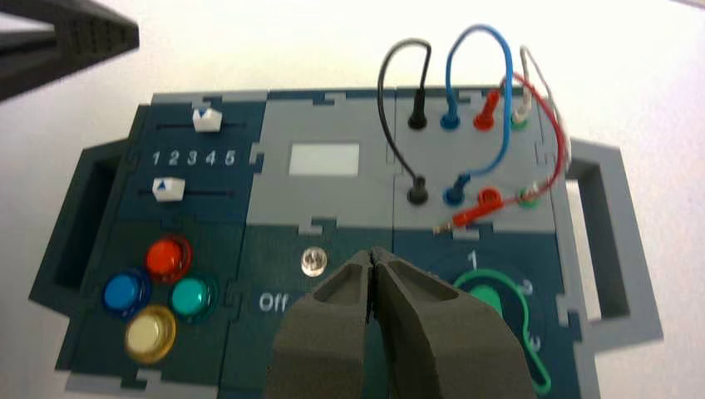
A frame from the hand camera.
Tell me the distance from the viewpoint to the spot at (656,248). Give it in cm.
Around 28.4 centimeters.
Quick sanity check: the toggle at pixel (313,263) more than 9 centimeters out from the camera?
yes
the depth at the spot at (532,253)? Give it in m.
0.210 meters, roughly.
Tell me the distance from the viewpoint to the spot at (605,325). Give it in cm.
Its depth is about 19.3 centimeters.
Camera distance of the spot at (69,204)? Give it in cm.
The spot at (69,204) sits about 26.1 centimeters away.
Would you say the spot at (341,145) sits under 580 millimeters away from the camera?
yes
